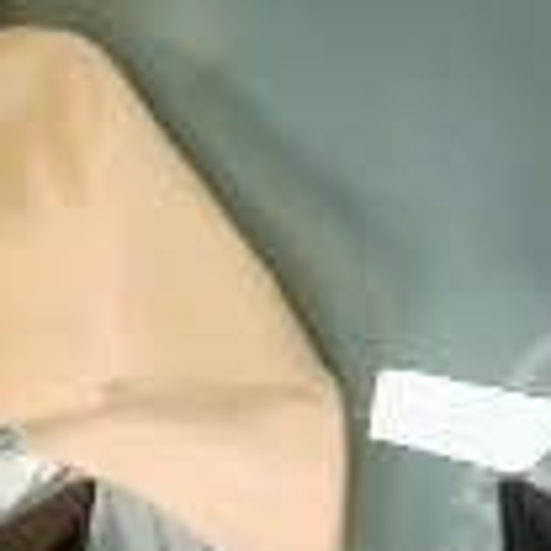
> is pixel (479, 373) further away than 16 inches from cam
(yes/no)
No
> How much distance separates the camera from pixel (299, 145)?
Around 8.6 inches
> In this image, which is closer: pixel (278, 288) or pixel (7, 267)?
Pixel (278, 288)
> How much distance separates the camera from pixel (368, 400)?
Around 9.3 inches
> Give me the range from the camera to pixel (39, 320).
Around 11.2 inches
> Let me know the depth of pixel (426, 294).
Around 8.3 inches
